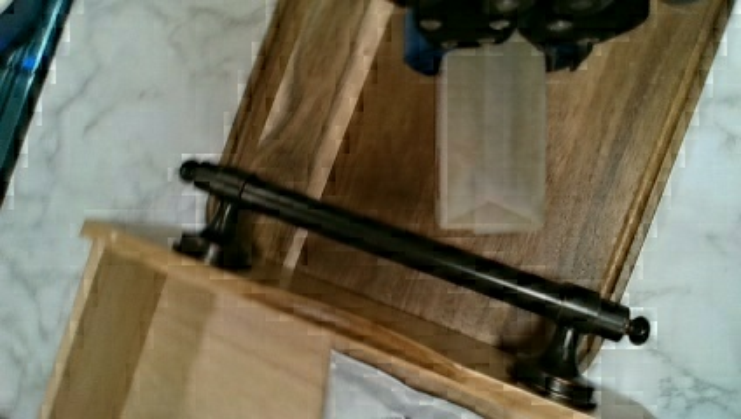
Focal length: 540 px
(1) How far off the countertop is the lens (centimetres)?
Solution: The camera is at 41.5 centimetres.
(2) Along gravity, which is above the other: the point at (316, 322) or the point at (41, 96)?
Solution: It's the point at (316, 322).
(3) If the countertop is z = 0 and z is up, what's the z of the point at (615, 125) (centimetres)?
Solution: It's 1.7 centimetres up.
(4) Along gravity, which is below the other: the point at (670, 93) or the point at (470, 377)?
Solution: It's the point at (670, 93).
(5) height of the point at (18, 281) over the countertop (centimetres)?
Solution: It's 0.0 centimetres up.
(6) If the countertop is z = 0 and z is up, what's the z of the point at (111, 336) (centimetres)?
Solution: Its height is 7.1 centimetres.
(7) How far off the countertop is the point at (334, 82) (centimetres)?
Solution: It's 1.6 centimetres up.
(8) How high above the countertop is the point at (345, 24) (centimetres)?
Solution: It's 1.6 centimetres up.
